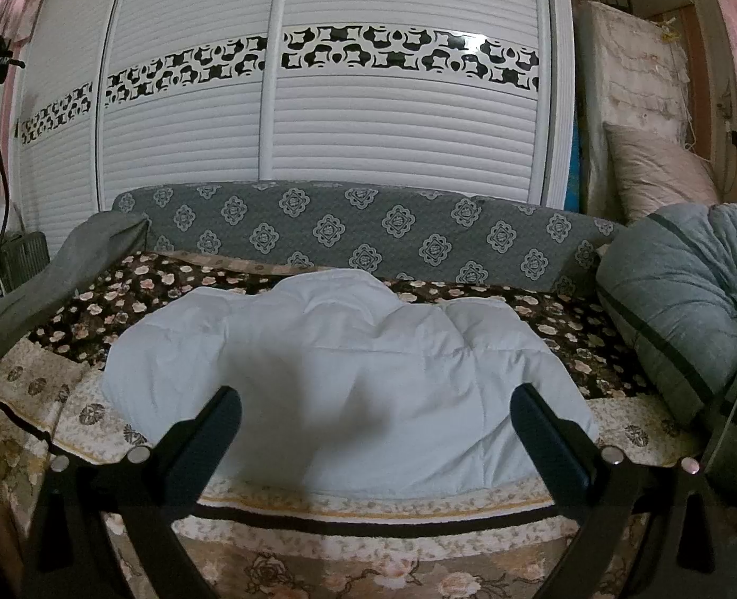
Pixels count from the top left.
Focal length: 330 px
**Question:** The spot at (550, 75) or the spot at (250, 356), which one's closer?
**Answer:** the spot at (250, 356)

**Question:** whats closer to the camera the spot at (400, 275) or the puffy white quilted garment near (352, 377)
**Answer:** the puffy white quilted garment near (352, 377)

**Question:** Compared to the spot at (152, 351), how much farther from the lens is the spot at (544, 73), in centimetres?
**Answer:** roughly 35.7cm

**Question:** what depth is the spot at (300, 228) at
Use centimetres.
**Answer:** roughly 64.9cm

